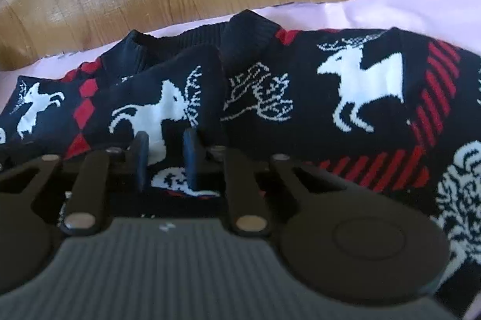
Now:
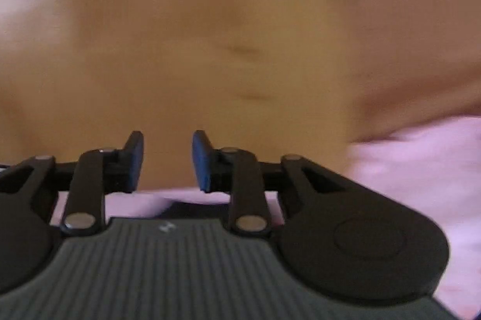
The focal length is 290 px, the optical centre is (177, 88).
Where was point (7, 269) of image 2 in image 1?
on the gripper
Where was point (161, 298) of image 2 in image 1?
on the gripper
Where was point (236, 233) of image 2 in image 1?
on the gripper
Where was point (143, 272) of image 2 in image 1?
on the gripper
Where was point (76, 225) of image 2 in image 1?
on the gripper
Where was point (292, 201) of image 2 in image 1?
on the gripper
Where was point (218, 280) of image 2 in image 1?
on the gripper
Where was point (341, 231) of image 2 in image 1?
on the gripper
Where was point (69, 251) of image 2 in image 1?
on the gripper
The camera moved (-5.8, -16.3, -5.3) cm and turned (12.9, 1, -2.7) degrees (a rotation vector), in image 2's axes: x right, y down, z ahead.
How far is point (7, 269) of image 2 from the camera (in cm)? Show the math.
Same point in image 1: it moves with the camera, so can't triangulate
Depth by eye: about 4.1 cm
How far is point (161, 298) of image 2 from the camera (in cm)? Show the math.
Same point in image 1: it moves with the camera, so can't triangulate
Depth by eye: about 4.0 cm
